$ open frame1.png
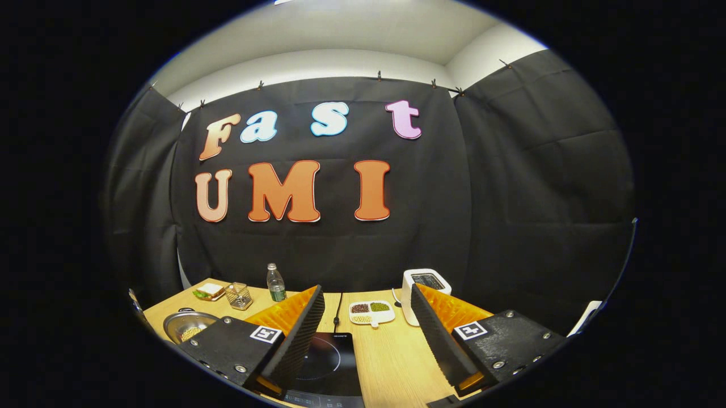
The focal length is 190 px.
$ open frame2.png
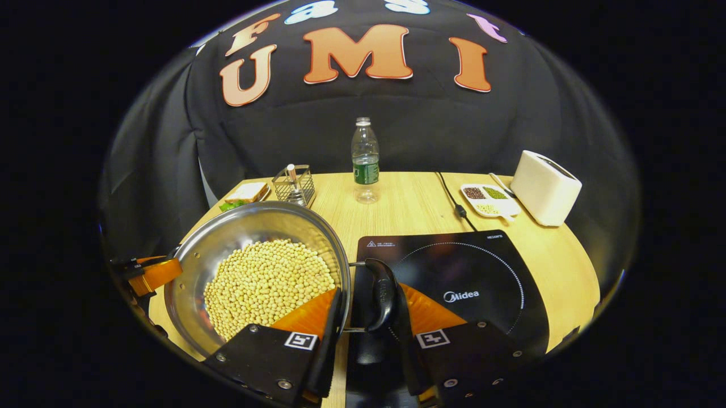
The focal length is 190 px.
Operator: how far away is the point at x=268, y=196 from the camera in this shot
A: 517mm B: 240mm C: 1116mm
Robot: A
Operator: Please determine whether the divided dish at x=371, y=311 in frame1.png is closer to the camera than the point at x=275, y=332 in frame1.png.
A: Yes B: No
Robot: B
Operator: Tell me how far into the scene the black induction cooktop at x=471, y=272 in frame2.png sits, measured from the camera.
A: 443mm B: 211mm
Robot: B
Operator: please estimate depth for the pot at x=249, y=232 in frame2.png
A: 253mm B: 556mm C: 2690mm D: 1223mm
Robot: A
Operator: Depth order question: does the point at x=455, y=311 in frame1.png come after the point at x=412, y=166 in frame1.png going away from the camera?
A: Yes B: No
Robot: B
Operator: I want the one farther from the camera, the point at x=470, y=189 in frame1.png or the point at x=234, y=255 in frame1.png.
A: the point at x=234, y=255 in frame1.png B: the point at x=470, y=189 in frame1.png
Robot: B
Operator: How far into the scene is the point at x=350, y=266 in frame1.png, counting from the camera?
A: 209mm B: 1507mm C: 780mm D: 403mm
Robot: C
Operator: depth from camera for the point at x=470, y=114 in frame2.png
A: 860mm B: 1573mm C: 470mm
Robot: C
